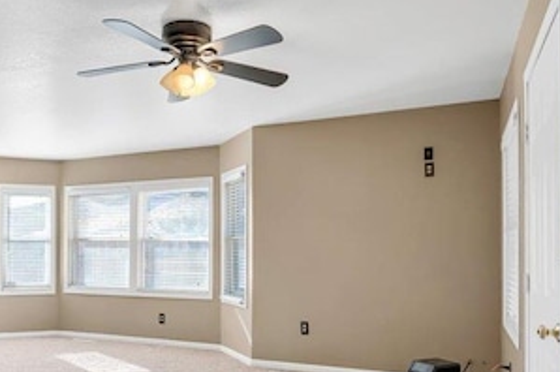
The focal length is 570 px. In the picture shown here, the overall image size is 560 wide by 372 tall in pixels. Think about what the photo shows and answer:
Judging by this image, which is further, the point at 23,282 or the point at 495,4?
the point at 23,282

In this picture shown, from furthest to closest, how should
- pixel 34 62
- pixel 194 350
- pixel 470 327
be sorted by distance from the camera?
pixel 194 350 > pixel 470 327 > pixel 34 62

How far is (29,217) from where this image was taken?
756 centimetres

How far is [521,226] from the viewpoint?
3405mm

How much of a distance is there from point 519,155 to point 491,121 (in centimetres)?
175

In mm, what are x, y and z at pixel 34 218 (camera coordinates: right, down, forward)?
(-3380, 454, 7579)

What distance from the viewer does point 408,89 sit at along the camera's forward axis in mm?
4782

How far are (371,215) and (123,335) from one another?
12.3 feet

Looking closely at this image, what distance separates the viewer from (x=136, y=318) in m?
7.11

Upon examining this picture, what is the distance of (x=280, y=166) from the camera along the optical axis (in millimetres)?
5823

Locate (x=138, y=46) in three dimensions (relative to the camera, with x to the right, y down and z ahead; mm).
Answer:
(-888, -852, 3577)

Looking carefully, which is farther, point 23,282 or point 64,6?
point 23,282

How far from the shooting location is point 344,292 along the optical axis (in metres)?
5.45

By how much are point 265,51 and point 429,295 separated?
270 centimetres

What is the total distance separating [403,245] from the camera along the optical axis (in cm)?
530

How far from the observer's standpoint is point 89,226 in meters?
7.57

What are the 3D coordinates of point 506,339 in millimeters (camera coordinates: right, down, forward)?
(1688, 1169, 4418)

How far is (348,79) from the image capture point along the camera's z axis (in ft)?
14.6

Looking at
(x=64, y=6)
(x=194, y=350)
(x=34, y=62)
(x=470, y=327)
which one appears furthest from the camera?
(x=194, y=350)

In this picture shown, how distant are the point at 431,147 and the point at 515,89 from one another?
1538mm

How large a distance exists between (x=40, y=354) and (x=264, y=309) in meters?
2.66

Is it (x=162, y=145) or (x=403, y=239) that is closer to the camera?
(x=403, y=239)

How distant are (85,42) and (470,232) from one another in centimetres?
347
